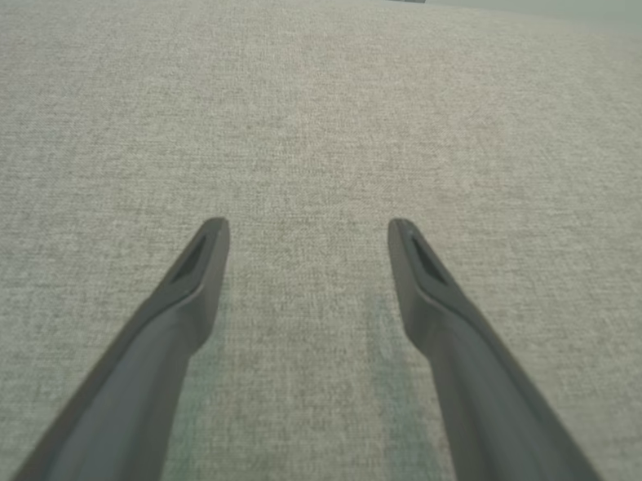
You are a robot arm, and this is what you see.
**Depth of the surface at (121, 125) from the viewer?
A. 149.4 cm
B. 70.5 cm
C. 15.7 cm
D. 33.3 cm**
C.

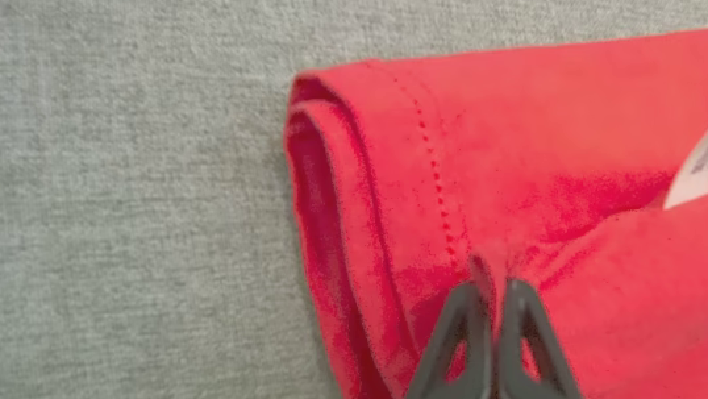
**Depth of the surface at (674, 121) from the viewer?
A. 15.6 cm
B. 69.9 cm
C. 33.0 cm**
A.

